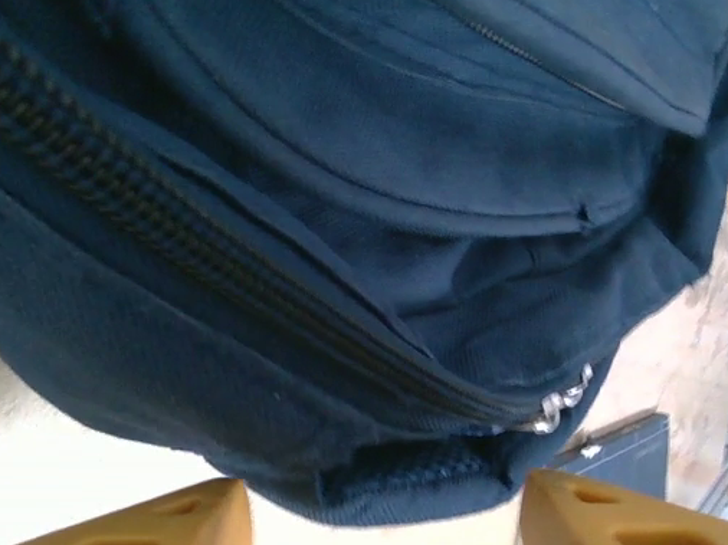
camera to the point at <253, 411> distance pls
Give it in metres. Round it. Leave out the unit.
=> 0.08
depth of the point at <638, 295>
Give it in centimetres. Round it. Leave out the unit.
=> 15
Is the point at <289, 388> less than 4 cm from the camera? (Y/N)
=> N.
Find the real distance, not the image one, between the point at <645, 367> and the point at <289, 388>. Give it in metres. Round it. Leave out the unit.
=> 0.35
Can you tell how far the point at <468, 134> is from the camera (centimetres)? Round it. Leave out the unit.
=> 12
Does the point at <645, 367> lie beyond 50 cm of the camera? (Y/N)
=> N.
